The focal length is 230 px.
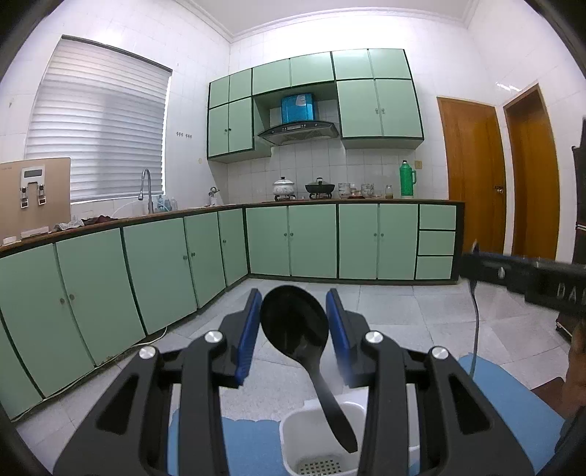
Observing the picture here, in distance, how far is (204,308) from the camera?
1.63 m

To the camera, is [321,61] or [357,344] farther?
[321,61]

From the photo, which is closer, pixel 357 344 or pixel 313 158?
pixel 357 344

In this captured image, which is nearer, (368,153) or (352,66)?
(352,66)

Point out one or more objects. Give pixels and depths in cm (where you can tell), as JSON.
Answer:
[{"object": "black spoon", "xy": [295, 326], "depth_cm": 10.7}, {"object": "blue mat", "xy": [249, 447]}, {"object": "window blind", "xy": [99, 128]}]

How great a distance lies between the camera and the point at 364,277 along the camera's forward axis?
196.6 cm

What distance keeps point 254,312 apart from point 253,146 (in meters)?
2.35

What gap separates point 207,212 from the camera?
166.8 centimetres

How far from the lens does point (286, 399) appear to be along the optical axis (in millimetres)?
775

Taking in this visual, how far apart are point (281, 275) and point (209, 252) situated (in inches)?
31.79

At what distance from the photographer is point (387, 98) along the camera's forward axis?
165.4 centimetres

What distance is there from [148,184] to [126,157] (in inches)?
13.16

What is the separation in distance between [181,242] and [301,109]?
1.76 m

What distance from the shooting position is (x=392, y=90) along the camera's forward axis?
1617 mm

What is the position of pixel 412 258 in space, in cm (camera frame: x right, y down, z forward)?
(103.5, 16.3, 178.4)

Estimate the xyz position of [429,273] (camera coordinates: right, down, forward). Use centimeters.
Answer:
(120.9, 30.5, 175.4)

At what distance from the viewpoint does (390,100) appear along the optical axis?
165.0 centimetres

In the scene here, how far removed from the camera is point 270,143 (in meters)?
2.46
